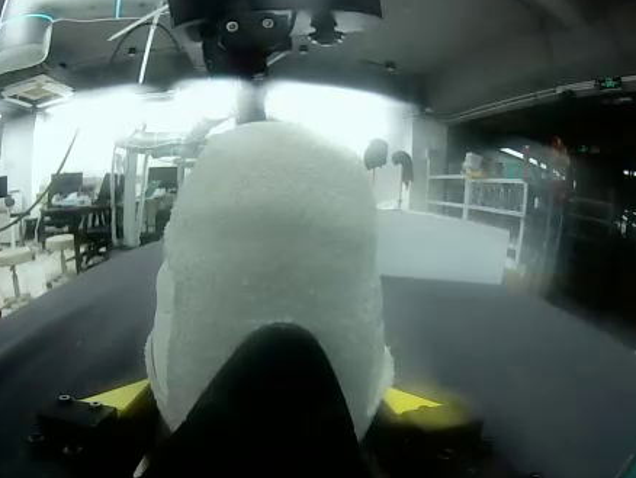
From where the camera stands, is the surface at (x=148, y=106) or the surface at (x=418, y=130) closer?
the surface at (x=148, y=106)

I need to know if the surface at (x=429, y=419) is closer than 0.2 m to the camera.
yes

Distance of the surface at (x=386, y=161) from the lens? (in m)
4.84 m from the camera.

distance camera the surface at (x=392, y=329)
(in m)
0.26 m from the camera.

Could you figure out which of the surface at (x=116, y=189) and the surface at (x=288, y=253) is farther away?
I think the surface at (x=116, y=189).

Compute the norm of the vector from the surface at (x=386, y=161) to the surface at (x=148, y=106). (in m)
Somewhere around 3.82 m.

